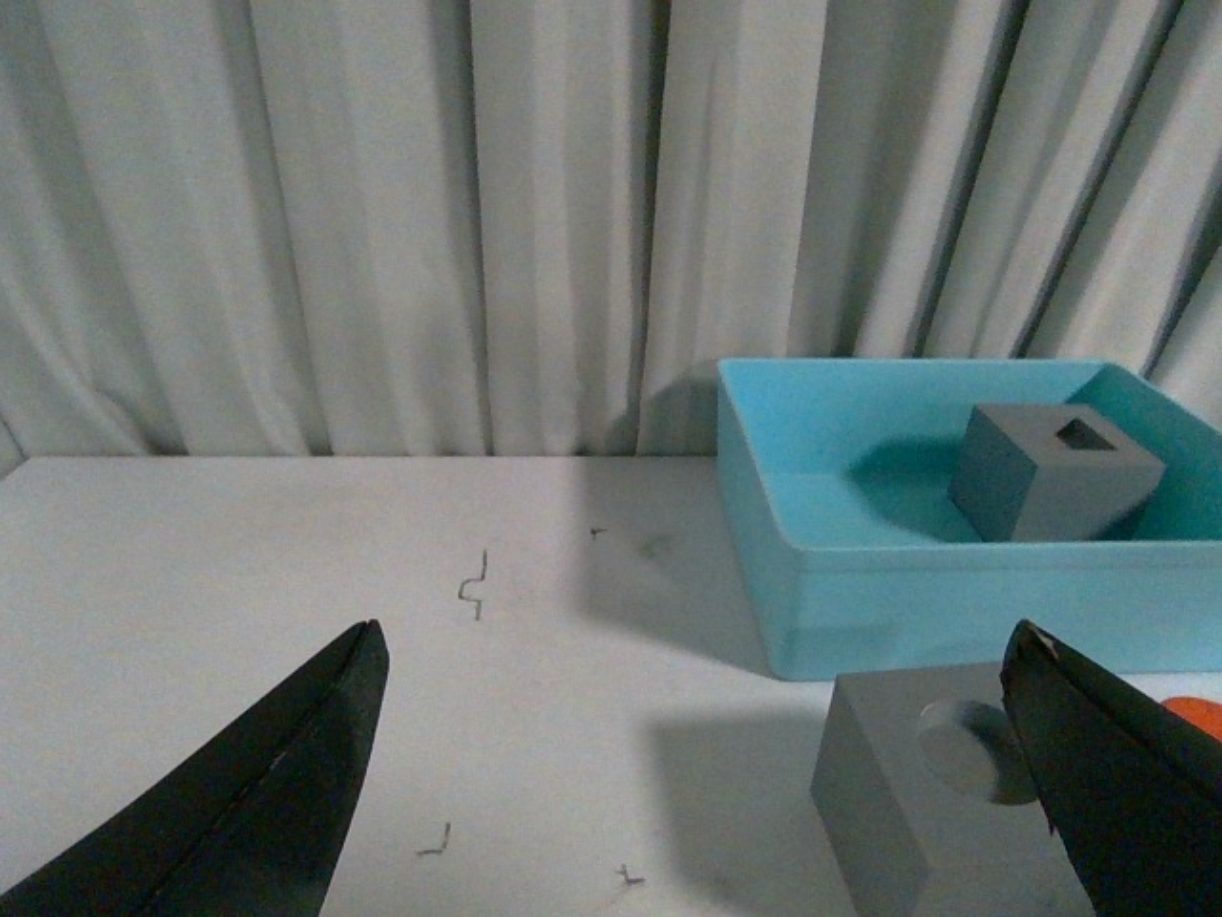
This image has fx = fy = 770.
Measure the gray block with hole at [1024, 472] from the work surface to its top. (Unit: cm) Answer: 9.0 cm
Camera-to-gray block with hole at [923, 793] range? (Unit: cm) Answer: 27.8 cm
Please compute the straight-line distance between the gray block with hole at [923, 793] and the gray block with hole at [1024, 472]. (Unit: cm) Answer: 28.3 cm
